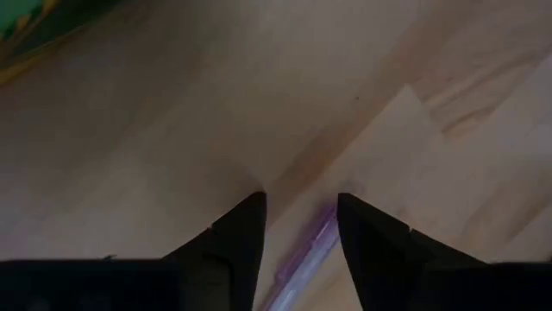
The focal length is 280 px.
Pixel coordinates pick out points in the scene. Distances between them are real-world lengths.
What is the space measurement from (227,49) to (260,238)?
56 mm

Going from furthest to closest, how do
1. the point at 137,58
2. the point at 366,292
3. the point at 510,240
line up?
the point at 510,240
the point at 366,292
the point at 137,58

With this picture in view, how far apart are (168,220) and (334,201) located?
48 millimetres

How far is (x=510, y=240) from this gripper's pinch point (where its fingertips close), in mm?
94

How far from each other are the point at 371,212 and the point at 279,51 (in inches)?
2.18

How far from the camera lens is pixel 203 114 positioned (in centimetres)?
6.5

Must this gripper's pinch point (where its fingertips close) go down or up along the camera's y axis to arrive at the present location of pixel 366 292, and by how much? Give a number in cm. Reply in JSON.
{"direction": "down", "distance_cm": 1.8}

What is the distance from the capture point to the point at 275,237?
0.086m

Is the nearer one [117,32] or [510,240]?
[117,32]

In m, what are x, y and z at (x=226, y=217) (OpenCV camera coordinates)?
(-0.014, 0.017, 0.079)

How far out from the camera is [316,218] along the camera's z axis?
0.285 feet

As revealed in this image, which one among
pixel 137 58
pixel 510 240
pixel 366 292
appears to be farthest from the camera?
pixel 510 240

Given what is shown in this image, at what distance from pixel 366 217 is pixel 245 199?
3.6cm

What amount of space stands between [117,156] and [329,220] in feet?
0.205

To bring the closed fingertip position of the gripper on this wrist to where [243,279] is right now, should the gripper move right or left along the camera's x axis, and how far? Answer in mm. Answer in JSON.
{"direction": "left", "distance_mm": 19}

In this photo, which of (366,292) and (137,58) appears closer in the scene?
(137,58)

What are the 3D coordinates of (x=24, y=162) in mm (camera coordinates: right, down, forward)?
(-56, 1, 61)

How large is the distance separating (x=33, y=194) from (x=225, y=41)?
0.185 feet

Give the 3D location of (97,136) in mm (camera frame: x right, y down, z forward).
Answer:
(-40, -5, 62)

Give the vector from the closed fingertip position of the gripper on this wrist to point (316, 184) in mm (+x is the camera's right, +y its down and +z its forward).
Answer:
(1, -11, -28)

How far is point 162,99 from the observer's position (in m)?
0.061

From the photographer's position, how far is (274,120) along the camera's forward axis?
70mm

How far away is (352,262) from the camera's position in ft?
0.285

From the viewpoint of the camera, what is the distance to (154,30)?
6.1cm

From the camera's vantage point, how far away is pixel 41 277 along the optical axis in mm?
34

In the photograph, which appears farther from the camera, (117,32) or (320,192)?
(320,192)

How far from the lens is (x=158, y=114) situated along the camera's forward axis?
0.205ft
